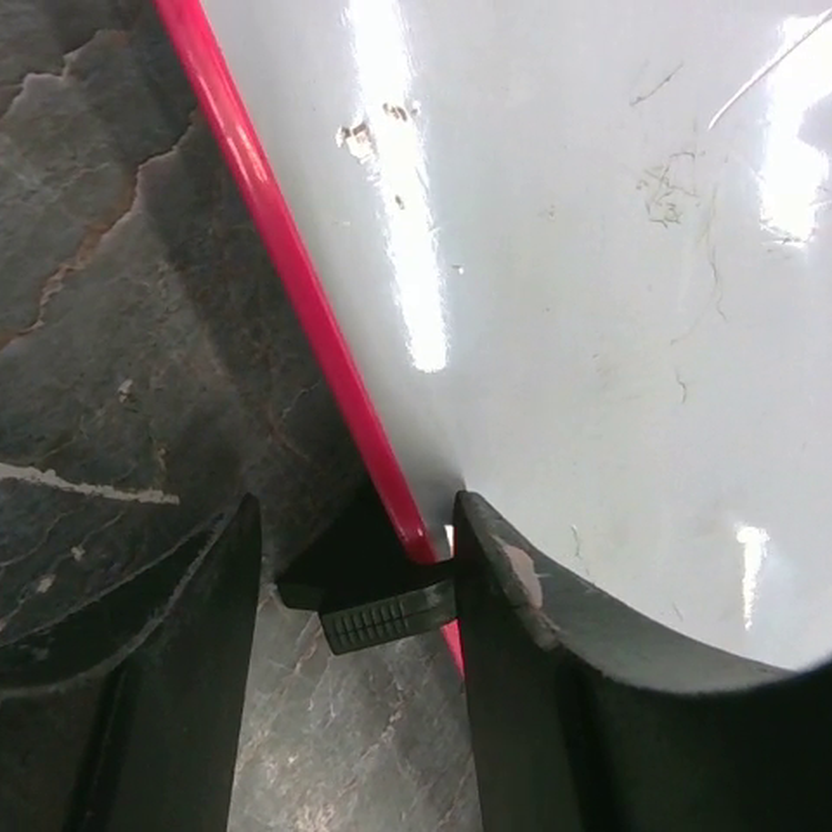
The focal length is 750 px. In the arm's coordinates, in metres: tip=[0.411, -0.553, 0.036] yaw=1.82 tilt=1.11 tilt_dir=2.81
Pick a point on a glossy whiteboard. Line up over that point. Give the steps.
Glossy whiteboard: pixel (690, 347)
Spot straight below the gripper: (352, 511)
Error right in the picture ≈ 0.037 m
Error up in the picture ≈ 0.032 m
Picture right, in the arm's axes = (cos(yaw), sin(yaw)) = (cos(1.82), sin(1.82)) = (-0.247, 0.969)
Picture up, in the arm's axes = (-sin(yaw), cos(yaw)) = (-0.969, -0.247)
Move = error right × picture right + error up × picture up = 0.037 × (-0.247, 0.969) + 0.032 × (-0.969, -0.247) = (-0.040, 0.028) m
Target = tip + move = (0.411, -0.553) + (-0.040, 0.028) = (0.371, -0.525) m
Distance to move = √((-0.040)² + 0.028²) = 0.049 m
Lined up already (within 0.02 m)? 0.049 ≥ 0.02, so no
